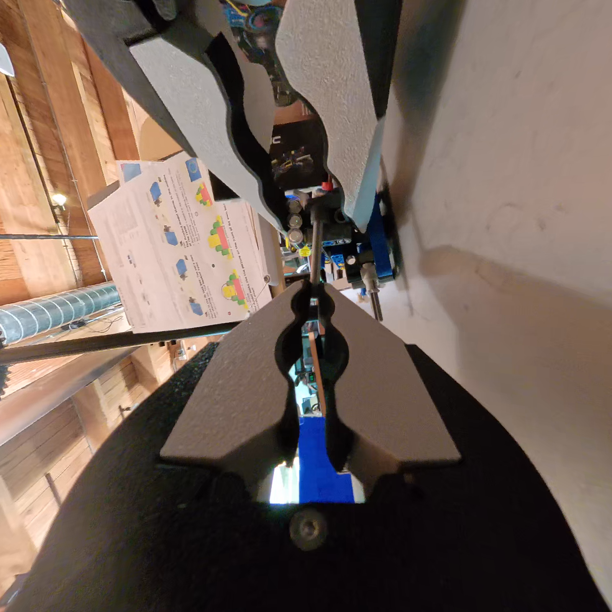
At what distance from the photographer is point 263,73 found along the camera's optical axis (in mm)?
153

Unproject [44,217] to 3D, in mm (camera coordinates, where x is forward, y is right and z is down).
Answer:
(3022, -2492, -842)

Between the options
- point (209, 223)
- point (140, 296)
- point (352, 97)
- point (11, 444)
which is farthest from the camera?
point (11, 444)

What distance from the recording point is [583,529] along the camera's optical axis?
0.06 metres

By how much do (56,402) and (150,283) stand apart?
1955 mm

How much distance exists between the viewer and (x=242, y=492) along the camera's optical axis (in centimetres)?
5.7

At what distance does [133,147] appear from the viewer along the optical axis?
5.13 metres

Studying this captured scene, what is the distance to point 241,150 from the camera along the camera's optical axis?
128mm

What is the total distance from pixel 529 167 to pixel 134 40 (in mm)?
120

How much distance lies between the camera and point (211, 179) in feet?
1.19

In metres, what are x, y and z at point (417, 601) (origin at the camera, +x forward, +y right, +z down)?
(0.041, 0.015, 0.041)

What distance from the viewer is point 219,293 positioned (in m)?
0.55

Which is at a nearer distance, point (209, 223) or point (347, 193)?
point (347, 193)

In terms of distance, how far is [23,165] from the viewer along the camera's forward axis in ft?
9.52

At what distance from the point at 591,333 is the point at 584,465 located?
0.03m

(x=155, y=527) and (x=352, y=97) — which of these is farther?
(x=352, y=97)

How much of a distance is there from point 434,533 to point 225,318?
1.763 feet

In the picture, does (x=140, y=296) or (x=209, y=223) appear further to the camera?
(x=140, y=296)

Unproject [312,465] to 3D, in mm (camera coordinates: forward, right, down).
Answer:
(481, 10, 254)

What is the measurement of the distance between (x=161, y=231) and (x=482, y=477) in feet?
2.00

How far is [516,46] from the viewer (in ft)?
0.22

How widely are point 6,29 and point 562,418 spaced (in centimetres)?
541.3

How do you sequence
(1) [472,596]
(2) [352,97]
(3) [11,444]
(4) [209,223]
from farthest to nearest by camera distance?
(3) [11,444], (4) [209,223], (2) [352,97], (1) [472,596]
